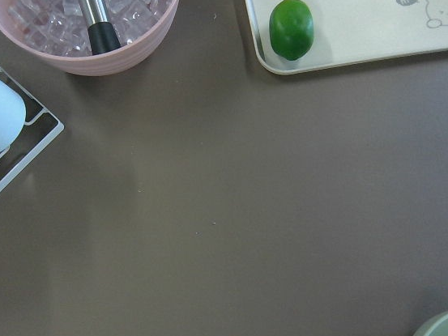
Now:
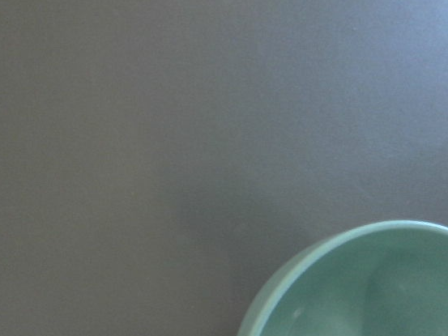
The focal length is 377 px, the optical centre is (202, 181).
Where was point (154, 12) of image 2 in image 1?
[388, 191]
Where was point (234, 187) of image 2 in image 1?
[428, 280]
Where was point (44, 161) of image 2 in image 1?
[339, 260]
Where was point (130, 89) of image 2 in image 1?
[377, 228]
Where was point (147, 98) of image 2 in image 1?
[384, 233]
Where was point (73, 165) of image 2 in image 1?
[351, 263]
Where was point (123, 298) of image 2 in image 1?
[373, 329]
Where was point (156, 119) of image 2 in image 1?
[389, 243]
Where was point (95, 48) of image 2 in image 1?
[361, 209]
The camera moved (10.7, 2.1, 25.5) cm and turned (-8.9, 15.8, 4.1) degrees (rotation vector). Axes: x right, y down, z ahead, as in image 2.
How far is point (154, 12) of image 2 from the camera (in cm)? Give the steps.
Match in image 1: (388, 191)
Lens distortion: small
Without the rotation = (388, 191) rotated by (8.9, -15.8, -4.1) degrees = (271, 125)
Disparity in x = 271 - 154 = 117 px
Pixels from centre = 271 - 202 = 69 px
Depth = (focal length * move right - pixels from centre * move ahead) / disparity = (377 * 10.7 - 69 * 25.5) / 117 = (4033.9 - 1759.5) / 117 = 2274.4 / 117 = 19.4 cm
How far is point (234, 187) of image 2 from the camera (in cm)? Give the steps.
Match in image 1: (428, 280)
Lens distortion: small
Without the rotation = (428, 280) rotated by (8.9, -15.8, -4.1) degrees = (304, 201)
Disparity in x = 304 - 234 = 70 px
Pixels from centre = 304 - 202 = 102 px
Depth = (focal length * move right - pixels from centre * move ahead) / disparity = (377 * 10.7 - 102 * 25.5) / 70 = (4033.9 - 2601) / 70 = 1432.9 / 70 = 20.5 cm
